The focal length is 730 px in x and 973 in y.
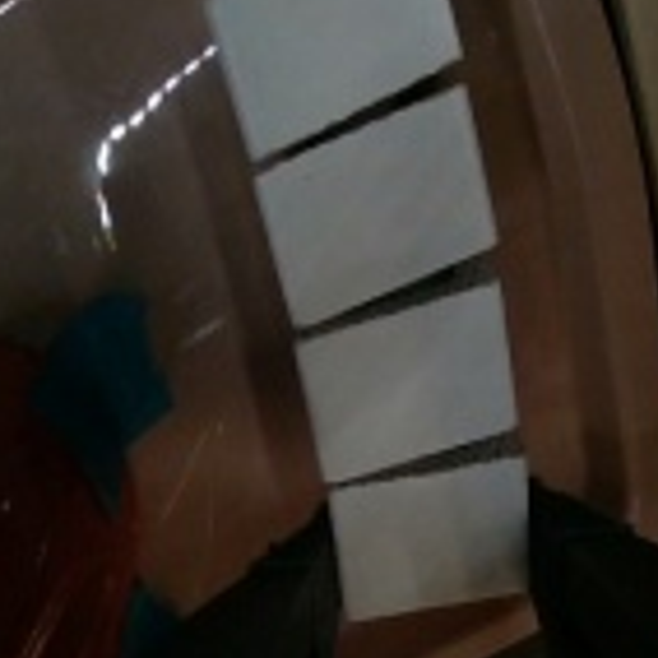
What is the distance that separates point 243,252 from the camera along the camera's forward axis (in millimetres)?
159

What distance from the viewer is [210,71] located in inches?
6.04

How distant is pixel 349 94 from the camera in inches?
4.83

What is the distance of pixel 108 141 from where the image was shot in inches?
6.23

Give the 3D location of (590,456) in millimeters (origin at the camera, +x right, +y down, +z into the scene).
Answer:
(61, 22, 163)

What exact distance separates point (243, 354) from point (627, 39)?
96 millimetres

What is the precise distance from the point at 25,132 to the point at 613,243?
0.12 metres

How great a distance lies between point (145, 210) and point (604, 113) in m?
0.10

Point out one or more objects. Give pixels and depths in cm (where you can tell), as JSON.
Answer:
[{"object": "white sushi roll", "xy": [428, 544]}, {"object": "tray", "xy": [581, 141], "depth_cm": 14.8}]

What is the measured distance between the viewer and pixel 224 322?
0.16 metres

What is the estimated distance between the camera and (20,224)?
6.44 inches

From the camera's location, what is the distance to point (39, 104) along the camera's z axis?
158 mm

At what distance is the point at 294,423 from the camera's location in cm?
16.5

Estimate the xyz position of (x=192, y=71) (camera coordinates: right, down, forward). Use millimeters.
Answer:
(-27, -38, 154)
